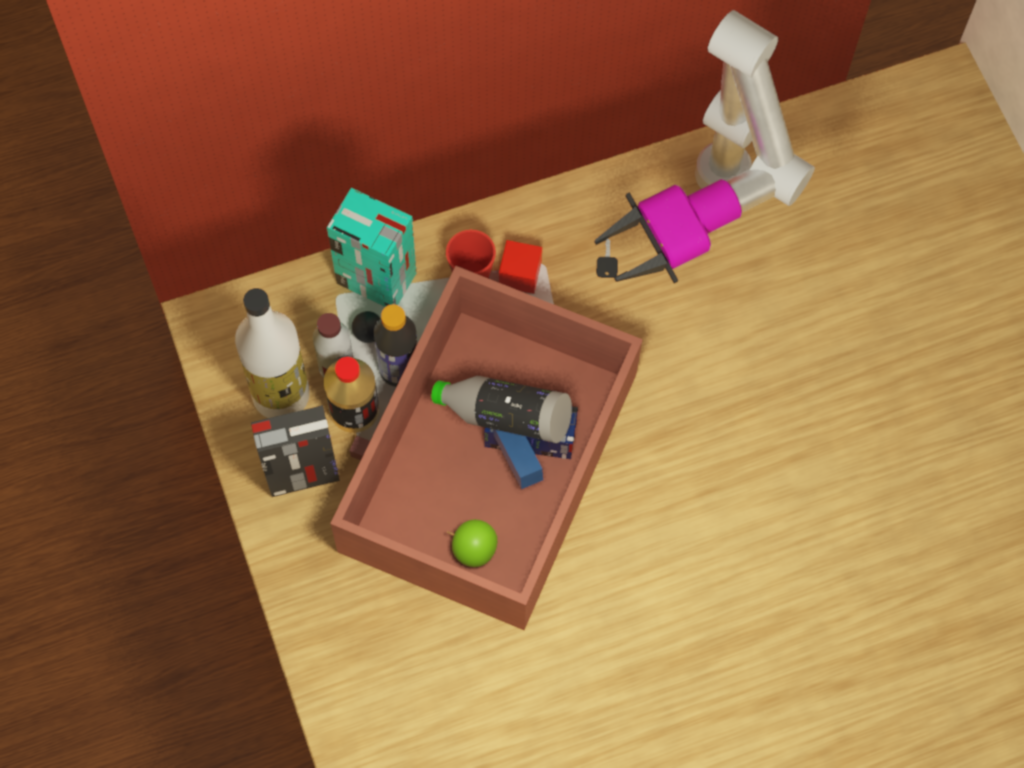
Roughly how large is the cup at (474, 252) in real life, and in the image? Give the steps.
Physical size ≈ 6.6 cm
Opposite edges: (446, 248), (494, 256)
Apparent size = √((494 − 446)² + (256 − 248)²) = 49 px
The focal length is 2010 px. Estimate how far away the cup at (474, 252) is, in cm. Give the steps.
Distance from the camera = focal length × physical size ÷ apparent size = 2010 × 6.6 ÷ 49 = 270.7 cm
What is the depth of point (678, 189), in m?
2.47
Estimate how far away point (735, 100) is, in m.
2.52
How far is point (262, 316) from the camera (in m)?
2.38
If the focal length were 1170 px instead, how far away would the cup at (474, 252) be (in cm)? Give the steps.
Distance from the camera = focal length × physical size ÷ apparent size = 1170 × 6.6 ÷ 49 = 157.6 cm
